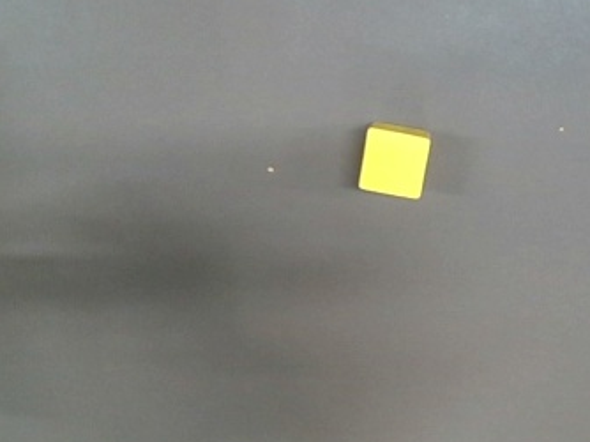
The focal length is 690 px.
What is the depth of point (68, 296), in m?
0.627
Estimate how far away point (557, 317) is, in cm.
60.9
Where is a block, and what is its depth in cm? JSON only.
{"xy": [394, 161], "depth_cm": 53.0}
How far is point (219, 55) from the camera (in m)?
0.560
